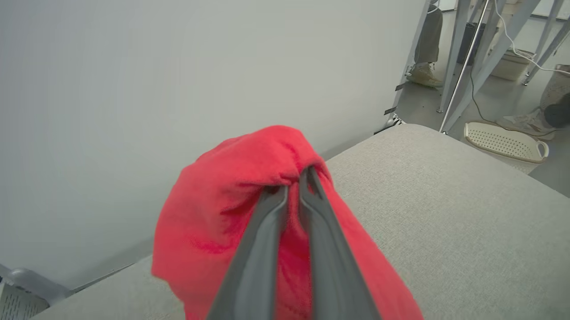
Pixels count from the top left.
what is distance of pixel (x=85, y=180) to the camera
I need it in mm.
Estimated at 419 mm.

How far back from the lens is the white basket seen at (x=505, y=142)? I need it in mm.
993 mm, roughly.

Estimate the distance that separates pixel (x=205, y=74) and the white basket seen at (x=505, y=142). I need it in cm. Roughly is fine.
They're about 134 cm apart.

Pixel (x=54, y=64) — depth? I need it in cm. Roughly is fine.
Maybe 30 cm.

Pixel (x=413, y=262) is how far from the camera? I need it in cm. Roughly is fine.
Somewhere near 32 cm.

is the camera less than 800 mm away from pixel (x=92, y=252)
Yes.

